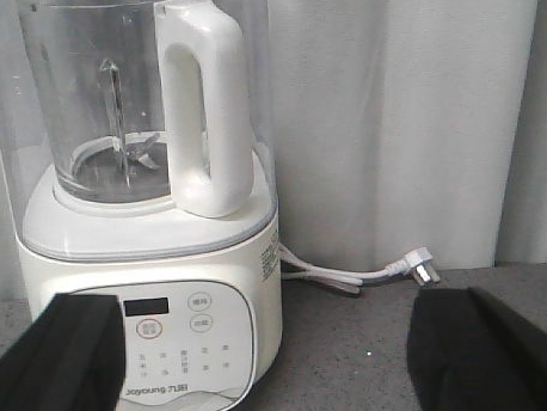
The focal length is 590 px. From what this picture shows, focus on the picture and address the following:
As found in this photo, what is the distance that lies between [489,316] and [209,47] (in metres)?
0.298

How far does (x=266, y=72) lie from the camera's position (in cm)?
42.5

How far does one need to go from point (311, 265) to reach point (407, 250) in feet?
0.359

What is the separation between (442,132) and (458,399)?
53.8 cm

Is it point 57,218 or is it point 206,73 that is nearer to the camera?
point 206,73

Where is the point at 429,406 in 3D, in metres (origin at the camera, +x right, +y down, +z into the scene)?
(0.025, 0.032, 0.098)

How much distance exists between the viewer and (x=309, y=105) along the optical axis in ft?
1.834

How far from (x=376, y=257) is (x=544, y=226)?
0.187 metres

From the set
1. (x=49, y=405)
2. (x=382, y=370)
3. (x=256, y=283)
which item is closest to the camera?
(x=49, y=405)

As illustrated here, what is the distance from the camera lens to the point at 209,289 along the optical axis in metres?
0.412

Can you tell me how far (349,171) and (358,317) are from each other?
0.146 meters

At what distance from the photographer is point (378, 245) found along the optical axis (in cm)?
64.8

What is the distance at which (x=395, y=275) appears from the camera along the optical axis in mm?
636

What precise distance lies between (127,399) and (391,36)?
0.389 meters

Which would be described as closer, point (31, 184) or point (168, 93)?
point (168, 93)

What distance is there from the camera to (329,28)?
0.528 m

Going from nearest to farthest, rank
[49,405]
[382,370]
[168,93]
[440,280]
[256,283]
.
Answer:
[49,405]
[168,93]
[256,283]
[382,370]
[440,280]

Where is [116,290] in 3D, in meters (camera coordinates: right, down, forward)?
(-0.106, 0.058, 0.402)

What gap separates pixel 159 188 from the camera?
44.5 centimetres

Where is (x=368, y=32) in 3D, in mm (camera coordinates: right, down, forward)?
(88, -161, 545)

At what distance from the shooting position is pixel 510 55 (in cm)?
54.7

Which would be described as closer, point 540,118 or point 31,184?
point 31,184

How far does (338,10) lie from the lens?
52.4 cm
